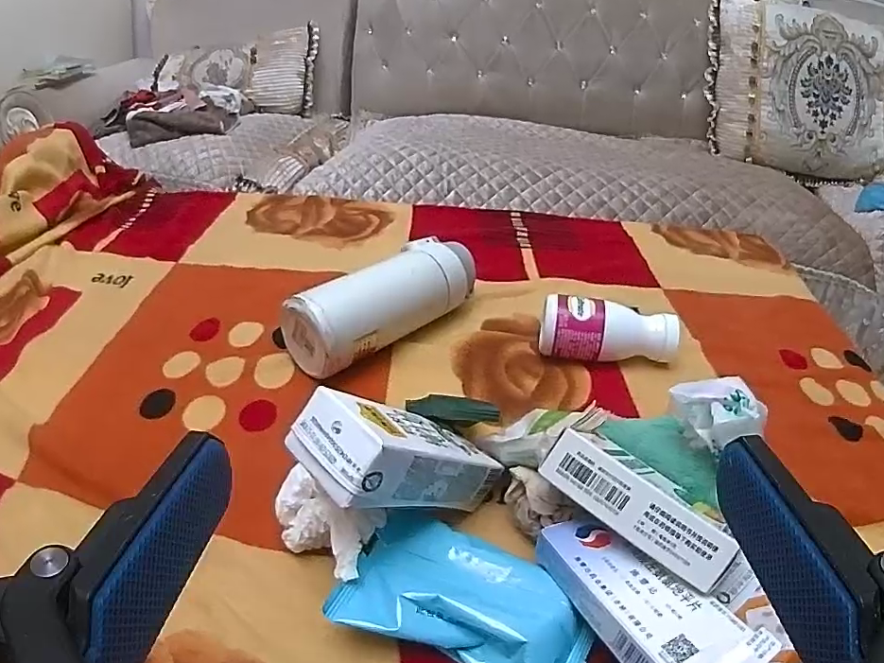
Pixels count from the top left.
Which of the white flask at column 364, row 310 or the blue wipes packet at column 432, row 584 survives longer if the picture is cropped upward from its bottom? The white flask
If the only one of the blue wipes packet at column 432, row 584 and the white flask left unmoved is the one nearest the lens, is the white flask left unmoved? No
Suppose a depth sensor's output is colored so far things are bright and near things are dark. Which of the blue wipes packet at column 432, row 584 or the white flask shows up brighter? The white flask
